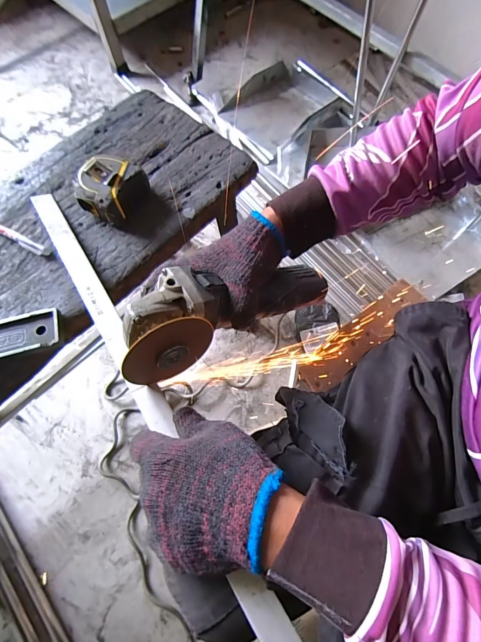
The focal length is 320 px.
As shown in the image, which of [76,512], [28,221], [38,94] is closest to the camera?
[28,221]

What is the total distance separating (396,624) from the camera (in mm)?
170

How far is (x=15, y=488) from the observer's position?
665 millimetres

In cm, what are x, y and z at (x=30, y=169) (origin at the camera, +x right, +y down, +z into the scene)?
(-29.5, -20.9, 48.0)

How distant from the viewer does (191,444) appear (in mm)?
237

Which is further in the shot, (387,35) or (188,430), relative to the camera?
(387,35)

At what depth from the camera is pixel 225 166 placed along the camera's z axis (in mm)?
478

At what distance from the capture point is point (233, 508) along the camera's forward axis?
0.669 ft

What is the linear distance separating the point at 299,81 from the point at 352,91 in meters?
0.185

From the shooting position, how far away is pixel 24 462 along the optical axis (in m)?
0.684

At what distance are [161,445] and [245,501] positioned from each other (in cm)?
7.8

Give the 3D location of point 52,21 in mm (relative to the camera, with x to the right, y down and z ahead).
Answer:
(-709, -1126, 1337)

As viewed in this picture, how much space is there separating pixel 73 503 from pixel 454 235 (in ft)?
3.809

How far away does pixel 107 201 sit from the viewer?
40.8cm

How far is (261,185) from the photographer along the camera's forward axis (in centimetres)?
96.6

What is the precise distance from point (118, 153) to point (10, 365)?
1.092 feet

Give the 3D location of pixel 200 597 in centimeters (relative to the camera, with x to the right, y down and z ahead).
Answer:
(-3.0, 21.1, 23.0)

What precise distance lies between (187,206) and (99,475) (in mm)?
582

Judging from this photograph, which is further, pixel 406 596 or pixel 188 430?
pixel 188 430

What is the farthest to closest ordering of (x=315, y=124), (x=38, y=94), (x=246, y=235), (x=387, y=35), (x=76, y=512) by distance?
(x=38, y=94) > (x=315, y=124) > (x=387, y=35) > (x=76, y=512) > (x=246, y=235)

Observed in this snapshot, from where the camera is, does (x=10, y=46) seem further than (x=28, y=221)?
Yes

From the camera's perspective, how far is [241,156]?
48.6 centimetres

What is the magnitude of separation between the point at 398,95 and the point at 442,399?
48.59 inches
